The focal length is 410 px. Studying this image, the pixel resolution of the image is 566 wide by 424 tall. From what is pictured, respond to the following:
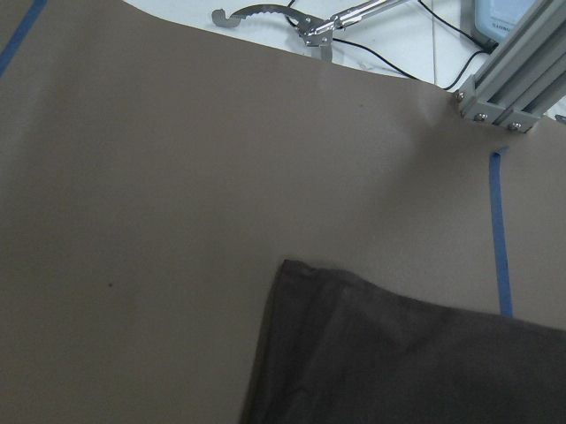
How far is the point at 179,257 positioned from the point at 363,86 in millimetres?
222

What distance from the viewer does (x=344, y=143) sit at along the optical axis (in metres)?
0.338

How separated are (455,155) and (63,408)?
338 millimetres

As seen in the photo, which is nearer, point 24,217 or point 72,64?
point 24,217

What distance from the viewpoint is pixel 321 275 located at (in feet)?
0.937

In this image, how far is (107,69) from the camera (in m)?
0.326

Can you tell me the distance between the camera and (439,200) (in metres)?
0.332

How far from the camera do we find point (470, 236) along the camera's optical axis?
12.70 inches

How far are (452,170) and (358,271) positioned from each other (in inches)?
5.14

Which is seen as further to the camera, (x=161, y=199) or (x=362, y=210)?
(x=362, y=210)

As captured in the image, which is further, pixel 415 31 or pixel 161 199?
pixel 415 31

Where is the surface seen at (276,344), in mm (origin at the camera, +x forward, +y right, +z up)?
(260, -4, -83)

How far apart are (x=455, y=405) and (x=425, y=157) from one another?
7.52 inches

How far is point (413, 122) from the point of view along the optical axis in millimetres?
361

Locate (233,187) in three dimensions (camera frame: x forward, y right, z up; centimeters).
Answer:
(30.2, -3.7, 2.0)

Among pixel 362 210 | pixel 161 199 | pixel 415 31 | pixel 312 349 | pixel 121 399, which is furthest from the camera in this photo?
pixel 415 31

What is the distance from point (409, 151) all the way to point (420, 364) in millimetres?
171

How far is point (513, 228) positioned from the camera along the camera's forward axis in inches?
13.12

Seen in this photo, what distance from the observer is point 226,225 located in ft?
0.947

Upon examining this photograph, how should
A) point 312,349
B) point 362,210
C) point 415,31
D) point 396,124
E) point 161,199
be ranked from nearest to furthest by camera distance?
1. point 312,349
2. point 161,199
3. point 362,210
4. point 396,124
5. point 415,31

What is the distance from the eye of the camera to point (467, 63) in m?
0.562

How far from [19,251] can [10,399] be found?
86 mm

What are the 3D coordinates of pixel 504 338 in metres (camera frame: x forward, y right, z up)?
(0.291, 0.157, -0.088)
